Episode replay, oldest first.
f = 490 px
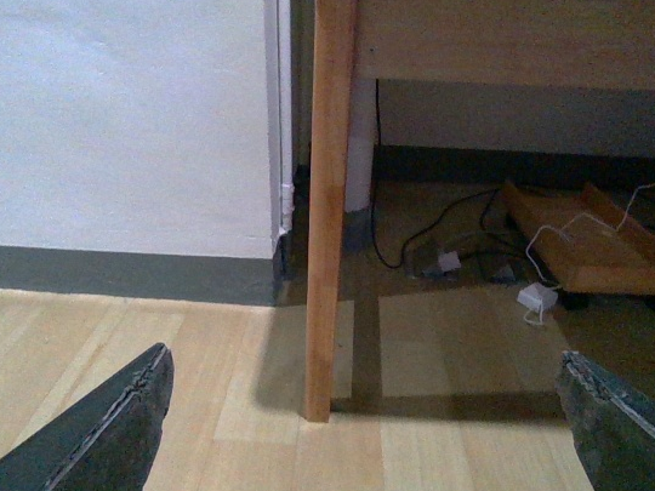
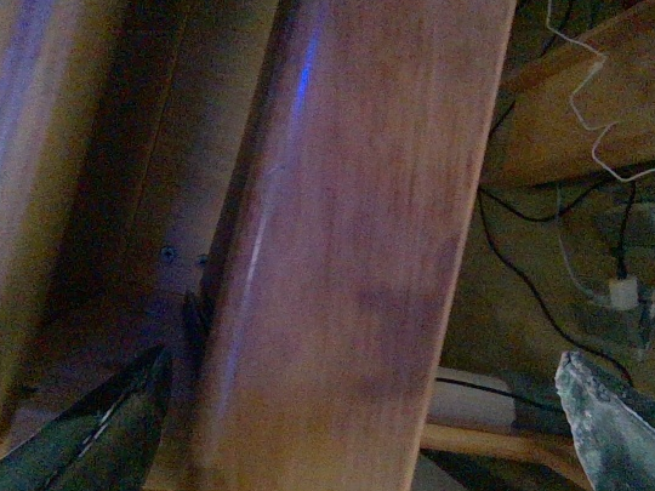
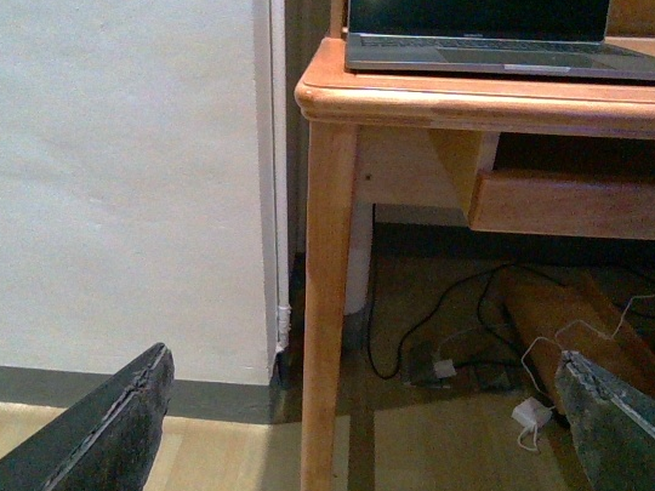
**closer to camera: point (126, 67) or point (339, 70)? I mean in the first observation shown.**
Point (339, 70)

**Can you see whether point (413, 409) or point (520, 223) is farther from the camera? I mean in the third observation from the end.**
Point (520, 223)

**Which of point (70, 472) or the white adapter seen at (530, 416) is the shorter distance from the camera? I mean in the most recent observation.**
Point (70, 472)

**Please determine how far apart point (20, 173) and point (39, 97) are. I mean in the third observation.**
129 millimetres

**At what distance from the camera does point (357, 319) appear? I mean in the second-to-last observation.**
93 millimetres

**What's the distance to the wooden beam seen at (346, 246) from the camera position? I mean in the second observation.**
93 millimetres

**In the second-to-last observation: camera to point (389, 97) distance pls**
95 millimetres

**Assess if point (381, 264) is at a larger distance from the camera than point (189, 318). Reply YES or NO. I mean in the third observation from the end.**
YES

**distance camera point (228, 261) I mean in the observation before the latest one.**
95 millimetres

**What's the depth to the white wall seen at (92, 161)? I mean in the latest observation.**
704 millimetres

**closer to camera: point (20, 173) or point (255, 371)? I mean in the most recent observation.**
Point (20, 173)

